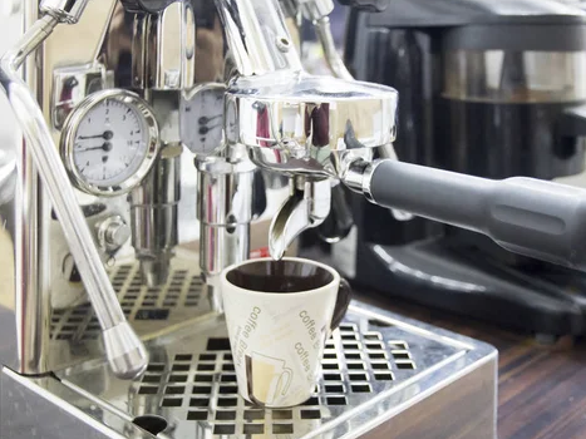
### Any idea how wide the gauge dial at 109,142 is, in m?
0.054 metres

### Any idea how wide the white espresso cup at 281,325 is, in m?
0.049 metres

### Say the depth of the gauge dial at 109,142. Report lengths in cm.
65.2 centimetres

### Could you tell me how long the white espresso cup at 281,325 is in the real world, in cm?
7.1 centimetres

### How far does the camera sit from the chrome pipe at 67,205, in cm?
56.7 centimetres

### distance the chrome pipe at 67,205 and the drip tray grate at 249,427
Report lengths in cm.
13.6 centimetres

